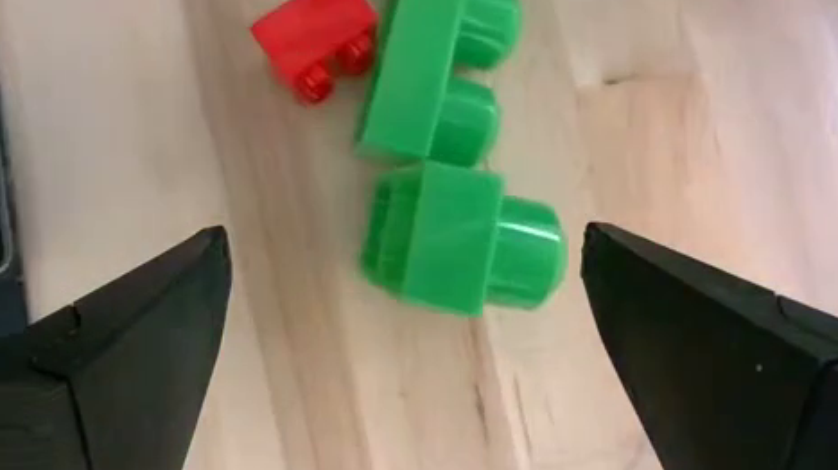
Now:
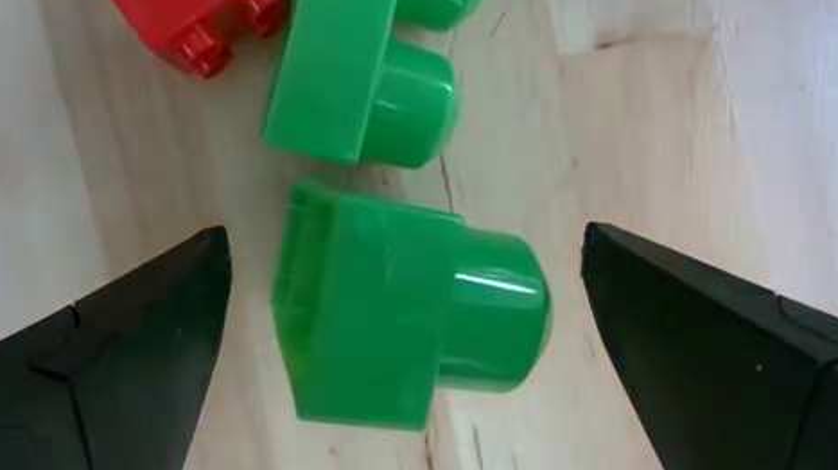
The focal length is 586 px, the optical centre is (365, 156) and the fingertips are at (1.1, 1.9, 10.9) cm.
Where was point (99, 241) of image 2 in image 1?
[228, 220]
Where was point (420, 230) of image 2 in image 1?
[475, 188]
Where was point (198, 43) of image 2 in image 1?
[317, 78]
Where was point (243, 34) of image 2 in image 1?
[341, 74]
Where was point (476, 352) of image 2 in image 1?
[513, 276]
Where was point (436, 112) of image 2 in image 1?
[483, 127]
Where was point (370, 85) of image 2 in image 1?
[437, 105]
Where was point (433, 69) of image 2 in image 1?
[481, 96]
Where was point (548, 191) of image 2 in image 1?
[570, 190]
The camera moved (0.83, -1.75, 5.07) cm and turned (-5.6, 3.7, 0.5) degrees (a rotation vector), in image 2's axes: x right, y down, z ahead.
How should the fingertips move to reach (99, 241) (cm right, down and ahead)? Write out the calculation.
Match in image 1: (228, 220)
Lens distortion: small
Without the rotation = (228, 220) rotated by (5.6, -3.7, -0.5) degrees = (189, 164)
Parallax in x = 189 - 99 = 90 px
Pixels from centre = 189 - 365 = -176 px
Depth = (focal length × move right - pixels from centre × move ahead) / parallax = (586 × 0.83 - (-176) × 5.07) / 90 = (486.38 - (-892.32)) / 90 = 1378.7 / 90 = 15.3 cm
Right of the camera = (x - centre x) × depth / focal length = (99 - 365) × 15.3 / 586 = -6.9 cm
Down from the camera = (y - centre y) × depth / focal length = (241 - 156) × 15.3 / 586 = 2.2 cm
Offset = (right, down, depth) - fingertips = (-6.9, 2.2, 15.3) - (1.1, 1.9, 10.9) = (-8.0, 0.3, 4.4) cm
Between the fingers? no
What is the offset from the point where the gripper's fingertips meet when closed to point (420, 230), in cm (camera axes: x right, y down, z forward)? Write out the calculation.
Match in image 1: (475, 188)
Lens distortion: small
Without the rotation = (475, 188) rotated by (5.6, -3.7, -0.5) degrees = (436, 130)
Parallax in y = 130 - 230 = -100 px
Pixels from centre = 130 - 156 = -26 px
Depth = (focal length × move down - pixels from centre × move ahead) / parallax = (586 × (-1.75) - (-26) × 5.07) / (-100) = (-1025.5 - (-131.82)) / (-100) = -893.68 / (-100) = 8.9 cm
Right of the camera = (x - centre x) × depth / focal length = (420 - 365) × 8.9 / 586 = 0.8 cm
Down from the camera = (y - centre y) × depth / focal length = (230 - 156) × 8.9 / 586 = 1.1 cm
Offset = (right, down, depth) - fingertips = (0.8, 1.1, 8.9) - (1.1, 1.9, 10.9) = (-0.3, -0.8, -2.0) cm
Between the fingers? maybe
